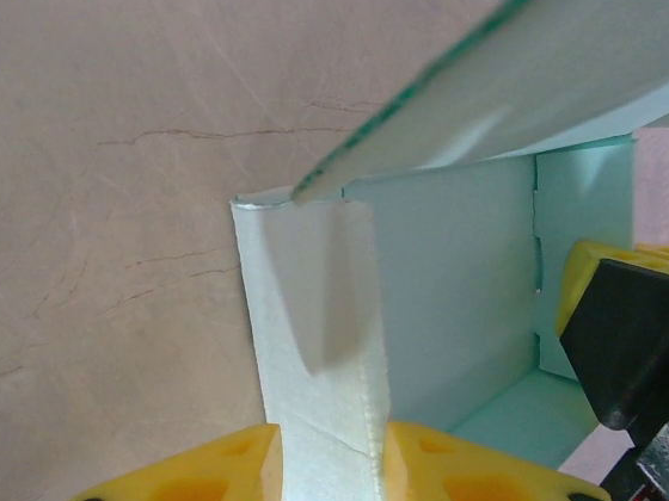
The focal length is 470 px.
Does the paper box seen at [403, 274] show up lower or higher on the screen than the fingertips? Higher.
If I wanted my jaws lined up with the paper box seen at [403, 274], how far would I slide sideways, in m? 0.024 metres to the right.
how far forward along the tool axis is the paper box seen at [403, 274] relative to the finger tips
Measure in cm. Approximately 6.9 centimetres.
